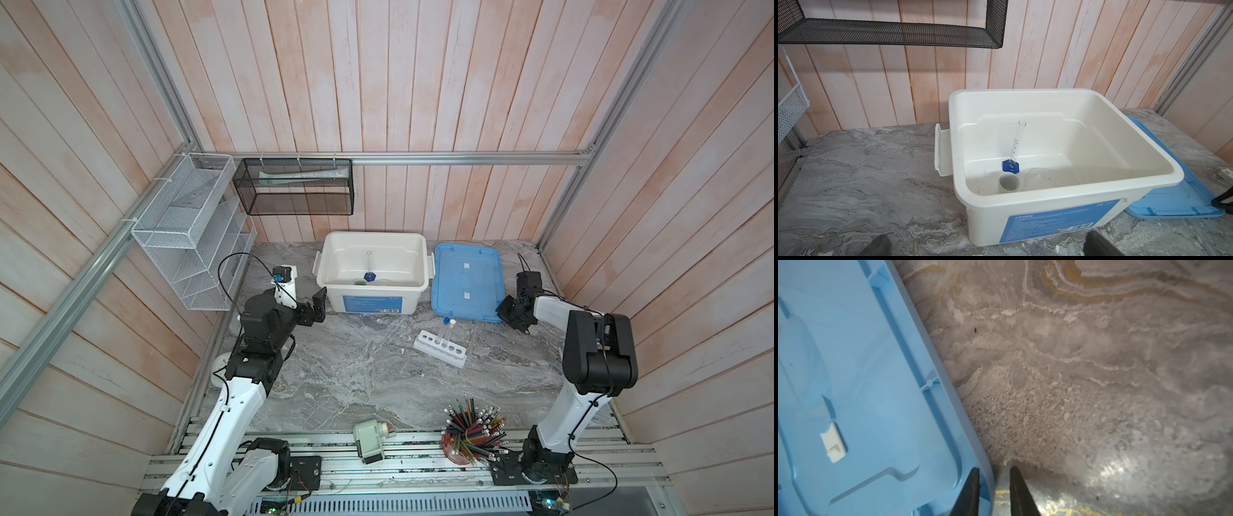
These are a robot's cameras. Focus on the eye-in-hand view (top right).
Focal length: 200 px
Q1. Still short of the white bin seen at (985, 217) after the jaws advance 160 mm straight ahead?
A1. no

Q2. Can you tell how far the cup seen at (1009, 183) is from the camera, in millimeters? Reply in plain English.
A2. It's roughly 410 mm from the lens.

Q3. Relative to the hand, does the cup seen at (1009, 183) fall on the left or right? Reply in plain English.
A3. Confirmed: right.

